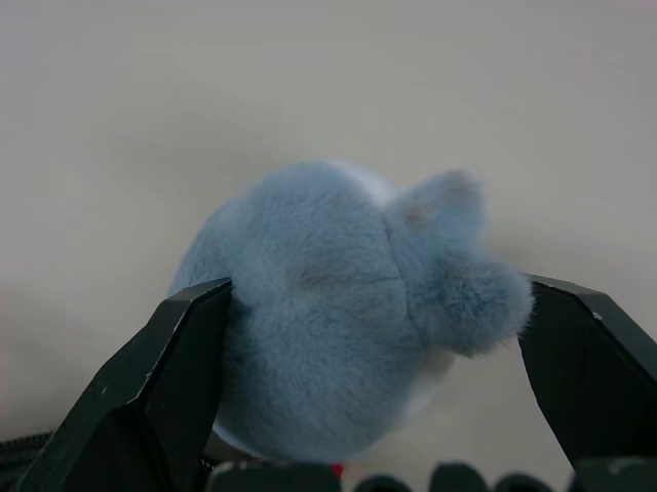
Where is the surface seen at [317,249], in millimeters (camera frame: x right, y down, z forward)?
(-1, 1, 85)

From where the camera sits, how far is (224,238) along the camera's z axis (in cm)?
9.6

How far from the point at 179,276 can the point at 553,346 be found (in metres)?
0.089

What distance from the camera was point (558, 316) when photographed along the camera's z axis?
3.00 inches

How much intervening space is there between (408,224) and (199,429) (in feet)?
0.186

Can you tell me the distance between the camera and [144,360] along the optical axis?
2.50 inches

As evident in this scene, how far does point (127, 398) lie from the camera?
58 mm

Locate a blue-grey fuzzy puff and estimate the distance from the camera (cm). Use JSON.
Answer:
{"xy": [339, 309], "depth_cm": 8.3}

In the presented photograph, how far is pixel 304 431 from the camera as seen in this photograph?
0.276ft

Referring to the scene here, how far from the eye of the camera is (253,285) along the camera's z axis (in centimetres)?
8.9

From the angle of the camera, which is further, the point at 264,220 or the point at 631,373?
the point at 264,220

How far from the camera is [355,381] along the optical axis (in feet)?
0.271

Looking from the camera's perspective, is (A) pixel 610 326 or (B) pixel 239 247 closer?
(A) pixel 610 326

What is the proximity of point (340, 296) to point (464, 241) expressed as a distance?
0.027m

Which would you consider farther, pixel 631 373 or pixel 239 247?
pixel 239 247

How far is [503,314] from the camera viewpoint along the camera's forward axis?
73mm

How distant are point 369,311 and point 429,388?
2.6cm

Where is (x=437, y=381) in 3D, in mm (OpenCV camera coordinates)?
(26, 31, 93)
